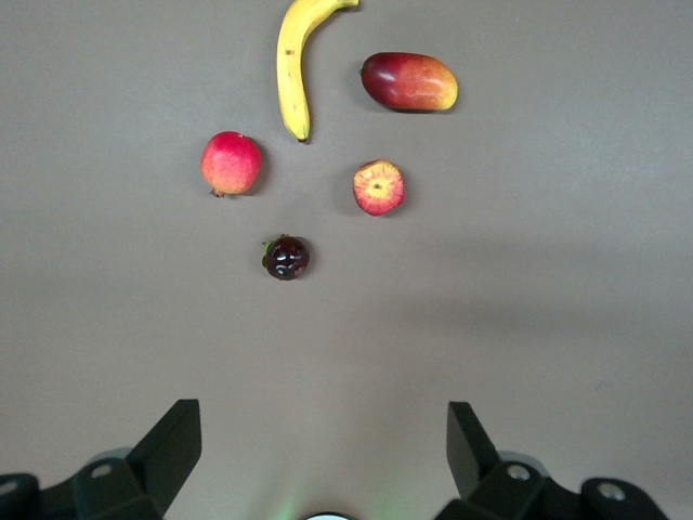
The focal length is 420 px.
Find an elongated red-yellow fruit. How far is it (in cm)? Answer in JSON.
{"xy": [403, 80], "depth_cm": 50.0}
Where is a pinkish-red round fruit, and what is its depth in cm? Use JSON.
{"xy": [232, 159], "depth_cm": 51.5}
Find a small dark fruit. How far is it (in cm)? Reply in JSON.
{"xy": [287, 257], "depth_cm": 55.5}
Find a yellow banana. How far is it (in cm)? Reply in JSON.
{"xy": [295, 100], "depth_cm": 52.8}
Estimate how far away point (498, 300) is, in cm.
60.2
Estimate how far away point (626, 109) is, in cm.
54.2
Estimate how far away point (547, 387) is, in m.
0.626
